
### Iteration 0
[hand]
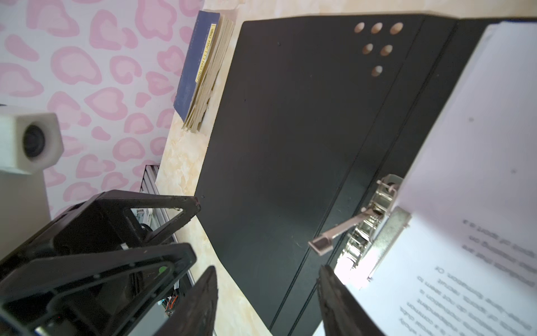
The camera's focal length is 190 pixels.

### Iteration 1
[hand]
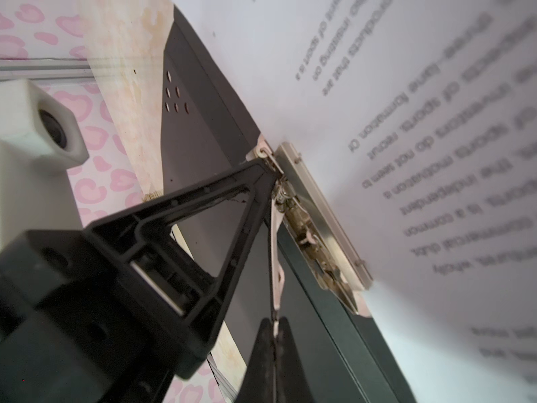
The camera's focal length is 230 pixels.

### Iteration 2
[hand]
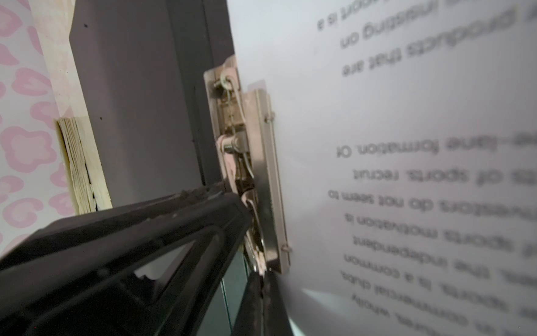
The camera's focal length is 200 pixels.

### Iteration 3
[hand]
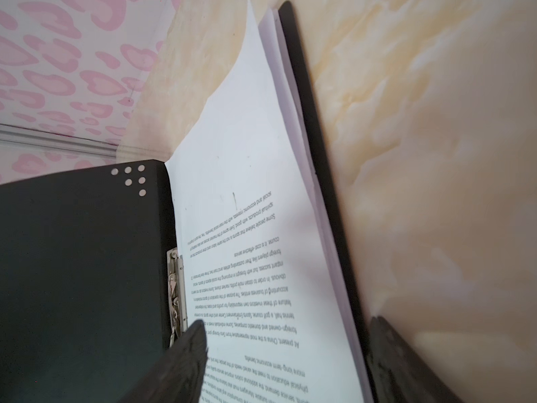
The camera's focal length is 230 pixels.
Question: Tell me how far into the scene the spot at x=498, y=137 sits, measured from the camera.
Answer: roughly 0.065 metres

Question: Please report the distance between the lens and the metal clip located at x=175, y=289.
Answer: roughly 0.260 metres

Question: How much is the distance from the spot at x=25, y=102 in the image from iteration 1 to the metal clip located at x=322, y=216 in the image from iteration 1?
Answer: roughly 0.138 metres

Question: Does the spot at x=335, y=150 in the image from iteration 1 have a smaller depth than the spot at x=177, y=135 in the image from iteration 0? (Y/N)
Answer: Y

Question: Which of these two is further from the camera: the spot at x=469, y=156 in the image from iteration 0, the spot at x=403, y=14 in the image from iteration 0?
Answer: the spot at x=403, y=14 in the image from iteration 0

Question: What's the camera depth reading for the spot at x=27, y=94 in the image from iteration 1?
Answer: roughly 0.102 metres

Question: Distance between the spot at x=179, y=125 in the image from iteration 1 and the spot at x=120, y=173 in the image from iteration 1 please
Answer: roughly 0.465 metres

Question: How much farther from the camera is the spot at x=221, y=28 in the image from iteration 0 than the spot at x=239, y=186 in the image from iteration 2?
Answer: 0.194 metres

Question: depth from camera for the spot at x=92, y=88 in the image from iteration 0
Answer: roughly 0.404 metres

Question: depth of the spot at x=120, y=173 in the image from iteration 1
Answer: roughly 0.565 metres

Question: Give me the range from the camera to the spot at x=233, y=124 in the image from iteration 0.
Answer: roughly 0.277 metres

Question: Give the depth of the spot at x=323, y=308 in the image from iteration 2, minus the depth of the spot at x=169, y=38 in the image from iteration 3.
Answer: -0.254 metres

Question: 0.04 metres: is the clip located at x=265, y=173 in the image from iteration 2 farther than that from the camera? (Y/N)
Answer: Y

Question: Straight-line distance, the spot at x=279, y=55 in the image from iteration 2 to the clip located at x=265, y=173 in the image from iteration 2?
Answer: roughly 0.039 metres

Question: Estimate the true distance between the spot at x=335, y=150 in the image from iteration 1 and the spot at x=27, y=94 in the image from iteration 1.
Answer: roughly 0.136 metres

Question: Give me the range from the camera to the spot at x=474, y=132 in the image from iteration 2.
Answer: roughly 0.044 metres

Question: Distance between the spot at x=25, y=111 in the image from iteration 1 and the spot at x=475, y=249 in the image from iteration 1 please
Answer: roughly 0.171 metres

